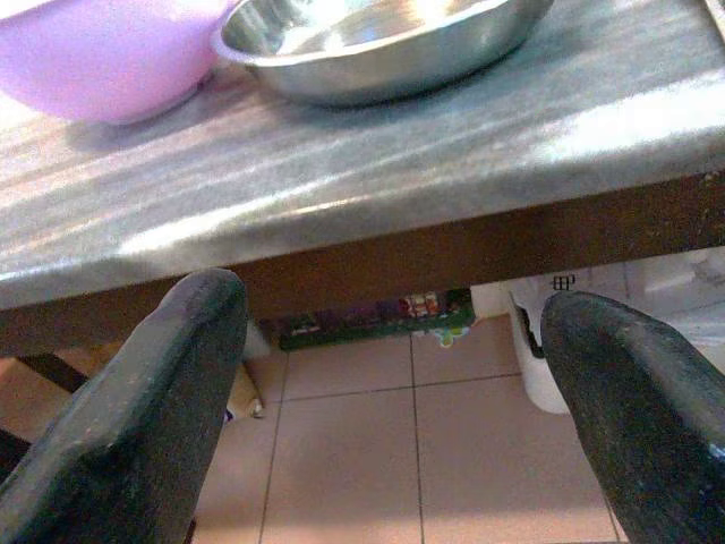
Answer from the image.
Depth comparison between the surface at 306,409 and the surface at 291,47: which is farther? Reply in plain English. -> The surface at 306,409 is deeper.
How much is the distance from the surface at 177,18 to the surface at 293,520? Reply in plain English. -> Roughly 0.817 m.
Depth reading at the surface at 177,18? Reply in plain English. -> 0.195 m or so.
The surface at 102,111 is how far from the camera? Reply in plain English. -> It's 0.217 m away.
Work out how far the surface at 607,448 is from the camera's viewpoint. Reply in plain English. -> It's about 0.075 m away.
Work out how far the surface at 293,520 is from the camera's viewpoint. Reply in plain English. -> Roughly 0.799 m.
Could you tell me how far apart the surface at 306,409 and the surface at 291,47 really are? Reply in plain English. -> Looks like 0.805 m.
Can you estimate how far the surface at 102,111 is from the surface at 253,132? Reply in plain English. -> Straight line: 0.086 m.
